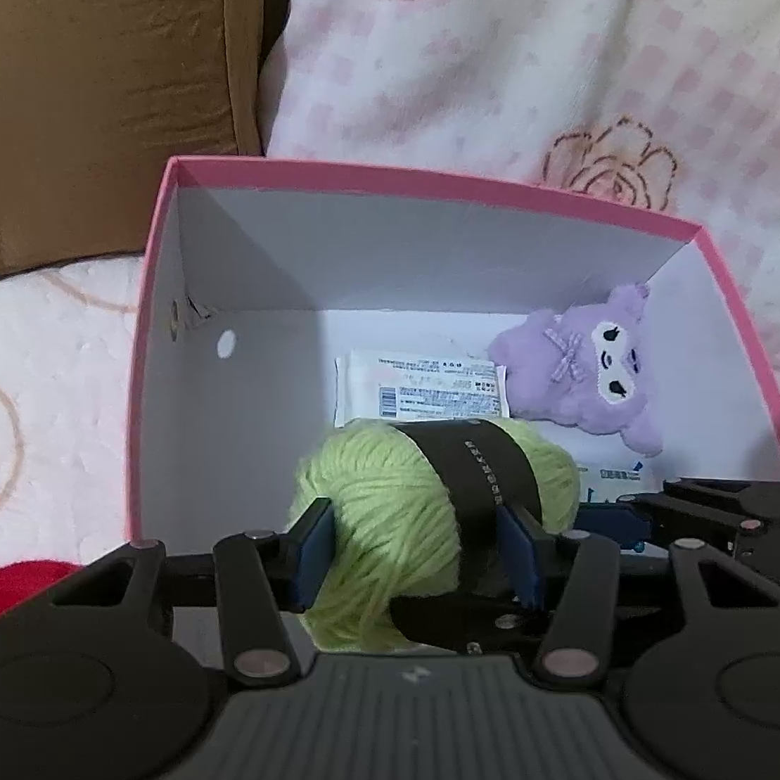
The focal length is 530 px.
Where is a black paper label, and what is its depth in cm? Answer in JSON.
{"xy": [482, 466], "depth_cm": 15.8}
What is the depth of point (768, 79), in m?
0.215
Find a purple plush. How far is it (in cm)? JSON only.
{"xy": [576, 368], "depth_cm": 28.6}
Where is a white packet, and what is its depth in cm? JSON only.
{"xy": [377, 384], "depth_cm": 26.1}
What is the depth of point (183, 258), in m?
0.227
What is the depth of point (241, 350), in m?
0.270
